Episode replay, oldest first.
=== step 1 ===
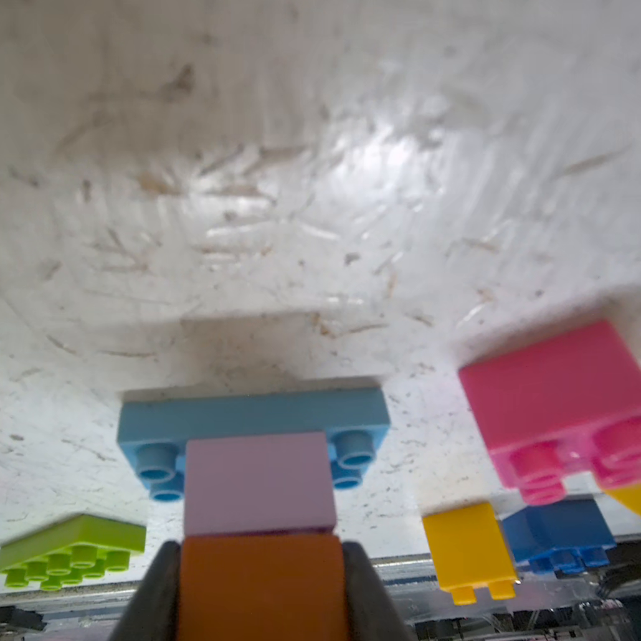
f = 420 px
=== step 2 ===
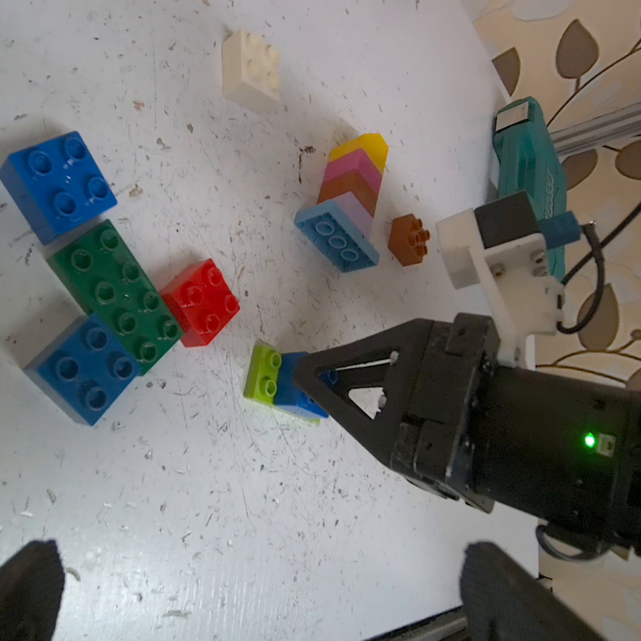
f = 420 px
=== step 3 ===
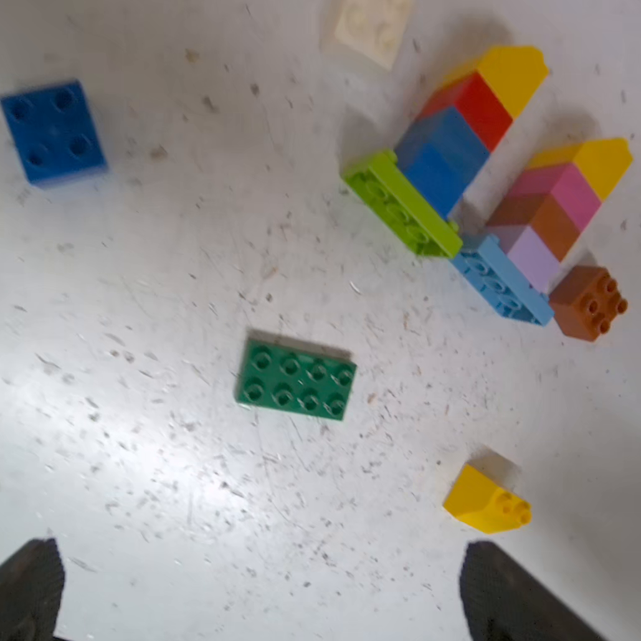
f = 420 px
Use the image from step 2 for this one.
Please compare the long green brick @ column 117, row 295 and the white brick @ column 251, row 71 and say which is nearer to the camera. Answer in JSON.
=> {"value": "long green brick"}
